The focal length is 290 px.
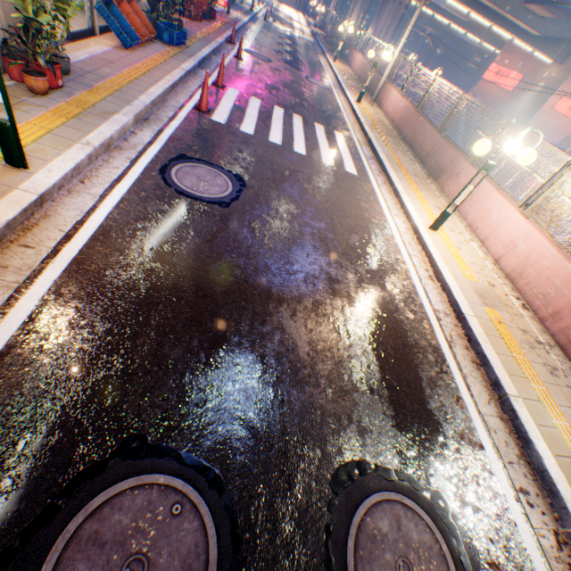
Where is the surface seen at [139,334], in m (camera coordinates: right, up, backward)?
(-1.45, -0.48, -2.85)

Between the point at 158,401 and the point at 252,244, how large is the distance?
256 centimetres

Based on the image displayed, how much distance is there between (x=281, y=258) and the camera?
14.5ft

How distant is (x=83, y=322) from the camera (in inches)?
107

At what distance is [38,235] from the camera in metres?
3.16

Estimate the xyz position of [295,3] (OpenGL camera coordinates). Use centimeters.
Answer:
(203, 5579, -5641)

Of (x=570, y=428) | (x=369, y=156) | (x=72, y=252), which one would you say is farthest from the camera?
(x=369, y=156)

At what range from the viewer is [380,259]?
5438 mm

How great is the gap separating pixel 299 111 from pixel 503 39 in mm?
43000

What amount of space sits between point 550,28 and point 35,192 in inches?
1459

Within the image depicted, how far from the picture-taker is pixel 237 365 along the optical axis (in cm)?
300

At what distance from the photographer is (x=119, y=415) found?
2346mm

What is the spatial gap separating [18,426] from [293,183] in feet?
18.8

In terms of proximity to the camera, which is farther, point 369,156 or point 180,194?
point 369,156

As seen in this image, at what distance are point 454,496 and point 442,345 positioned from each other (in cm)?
206

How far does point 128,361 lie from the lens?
2.64 meters

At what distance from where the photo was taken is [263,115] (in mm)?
8531

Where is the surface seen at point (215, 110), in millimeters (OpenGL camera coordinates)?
(-1832, 4586, -7469)

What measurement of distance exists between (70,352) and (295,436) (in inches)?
85.6

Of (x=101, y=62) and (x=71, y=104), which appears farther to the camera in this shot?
(x=101, y=62)

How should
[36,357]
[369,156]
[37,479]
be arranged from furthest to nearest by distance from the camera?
[369,156], [36,357], [37,479]

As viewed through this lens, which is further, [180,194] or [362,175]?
[362,175]

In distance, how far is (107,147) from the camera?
4582mm
